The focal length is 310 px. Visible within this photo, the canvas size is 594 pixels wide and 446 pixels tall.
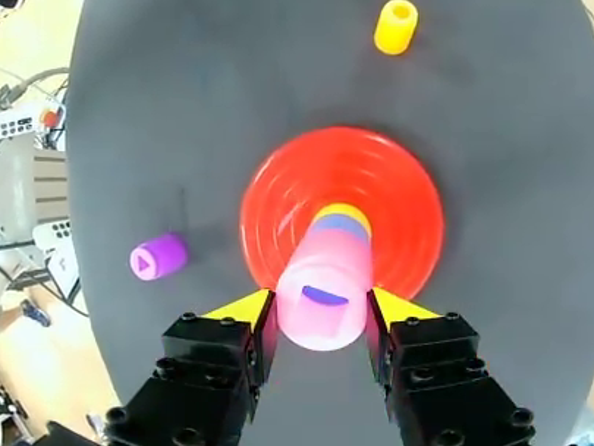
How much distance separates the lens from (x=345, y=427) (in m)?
0.304

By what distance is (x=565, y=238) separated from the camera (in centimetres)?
22.7

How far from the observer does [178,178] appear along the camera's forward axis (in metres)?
0.290

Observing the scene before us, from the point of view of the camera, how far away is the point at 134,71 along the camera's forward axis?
284 millimetres

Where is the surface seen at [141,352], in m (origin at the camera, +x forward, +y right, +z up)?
(0.341, -0.203, -0.172)

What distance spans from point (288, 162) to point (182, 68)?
15.5 cm

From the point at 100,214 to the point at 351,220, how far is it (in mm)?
295

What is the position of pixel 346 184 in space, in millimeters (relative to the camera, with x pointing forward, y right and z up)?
(241, 39, 31)

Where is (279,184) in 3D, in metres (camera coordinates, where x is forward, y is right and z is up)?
(0.252, -0.015, 0.032)

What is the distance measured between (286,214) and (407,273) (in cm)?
11.0

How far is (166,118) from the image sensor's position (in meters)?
0.283

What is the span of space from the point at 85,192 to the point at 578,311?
0.598m

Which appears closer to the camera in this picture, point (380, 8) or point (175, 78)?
point (380, 8)

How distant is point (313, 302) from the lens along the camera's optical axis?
0.418ft

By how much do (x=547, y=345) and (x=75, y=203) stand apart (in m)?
0.590

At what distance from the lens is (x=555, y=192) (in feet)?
0.735

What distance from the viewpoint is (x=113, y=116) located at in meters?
0.296

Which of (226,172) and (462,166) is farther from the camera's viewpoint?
(226,172)

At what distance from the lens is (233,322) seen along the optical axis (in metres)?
0.103

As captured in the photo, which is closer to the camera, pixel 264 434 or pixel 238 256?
pixel 238 256
